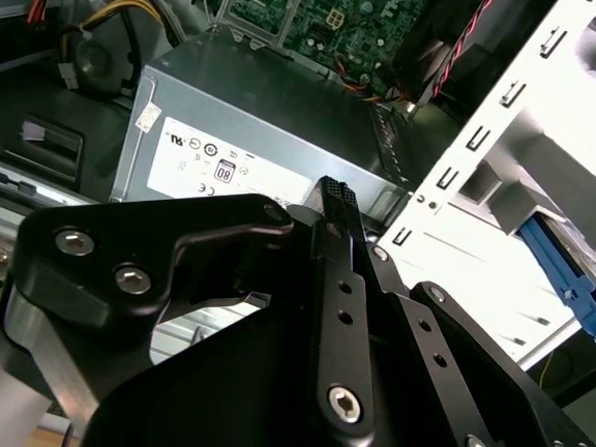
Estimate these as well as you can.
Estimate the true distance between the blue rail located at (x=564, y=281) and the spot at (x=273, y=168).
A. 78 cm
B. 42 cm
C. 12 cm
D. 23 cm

D

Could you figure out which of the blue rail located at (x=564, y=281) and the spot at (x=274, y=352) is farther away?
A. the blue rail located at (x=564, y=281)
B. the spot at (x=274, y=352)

A

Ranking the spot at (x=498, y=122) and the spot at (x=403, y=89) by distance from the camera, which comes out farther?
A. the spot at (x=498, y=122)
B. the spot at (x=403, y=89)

B

